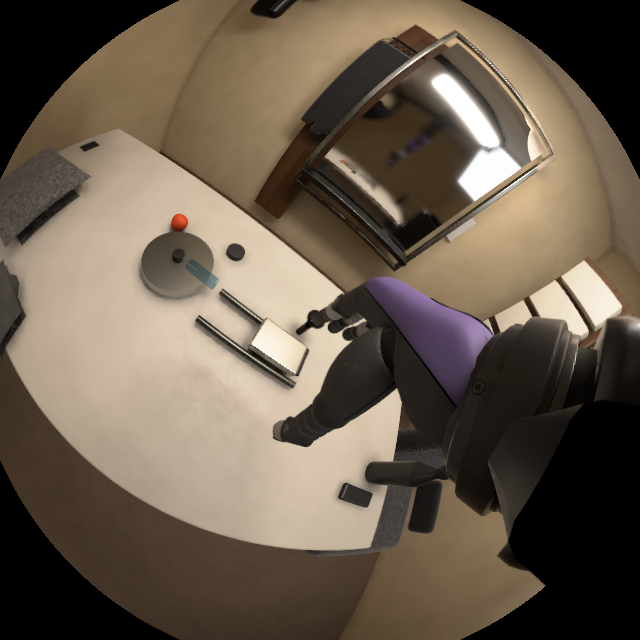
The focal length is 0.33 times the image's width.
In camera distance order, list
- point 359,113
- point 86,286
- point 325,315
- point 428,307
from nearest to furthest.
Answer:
point 428,307, point 325,315, point 86,286, point 359,113

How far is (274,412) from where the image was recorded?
0.420 m

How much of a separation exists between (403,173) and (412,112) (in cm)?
42.7

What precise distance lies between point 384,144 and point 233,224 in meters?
1.066

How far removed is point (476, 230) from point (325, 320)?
1.754 metres

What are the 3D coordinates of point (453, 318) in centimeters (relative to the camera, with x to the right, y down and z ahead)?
(4.5, -0.1, 6.2)

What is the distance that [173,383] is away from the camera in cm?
31.8

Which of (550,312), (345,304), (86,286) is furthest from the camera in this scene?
(550,312)

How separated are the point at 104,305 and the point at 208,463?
1.241 ft

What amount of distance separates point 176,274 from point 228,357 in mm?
216

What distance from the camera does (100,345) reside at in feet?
0.791

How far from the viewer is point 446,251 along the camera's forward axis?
1460 mm

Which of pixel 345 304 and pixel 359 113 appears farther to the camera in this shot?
pixel 359 113

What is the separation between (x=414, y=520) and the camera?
2.450ft

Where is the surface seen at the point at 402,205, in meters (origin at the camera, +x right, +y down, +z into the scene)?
(0.544, -0.754, 1.173)

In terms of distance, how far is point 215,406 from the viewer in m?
0.351

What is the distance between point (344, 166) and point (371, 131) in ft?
0.997

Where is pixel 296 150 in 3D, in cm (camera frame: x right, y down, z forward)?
(-16.9, -121.6, 116.2)

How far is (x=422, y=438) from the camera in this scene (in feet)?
2.048

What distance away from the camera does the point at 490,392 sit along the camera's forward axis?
0.119 feet

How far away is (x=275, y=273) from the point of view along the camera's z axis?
23.45 inches

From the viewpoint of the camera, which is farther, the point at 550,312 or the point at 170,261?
the point at 550,312
